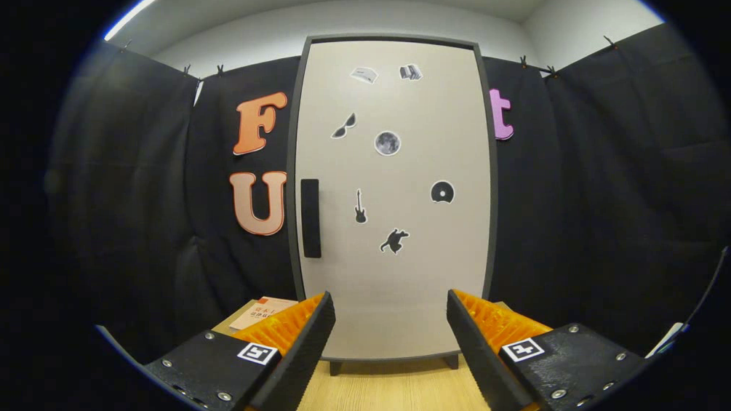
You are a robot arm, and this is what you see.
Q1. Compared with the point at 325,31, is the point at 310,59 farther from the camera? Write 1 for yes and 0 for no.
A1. 0

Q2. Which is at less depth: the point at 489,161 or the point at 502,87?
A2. I'd say the point at 489,161.

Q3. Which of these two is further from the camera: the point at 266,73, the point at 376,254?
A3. I'd go with the point at 266,73.

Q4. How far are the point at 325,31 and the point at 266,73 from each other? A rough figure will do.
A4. Roughly 60 cm.

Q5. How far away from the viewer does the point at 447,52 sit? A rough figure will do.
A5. Approximately 40 cm.

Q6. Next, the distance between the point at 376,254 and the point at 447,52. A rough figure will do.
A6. Approximately 52 cm.

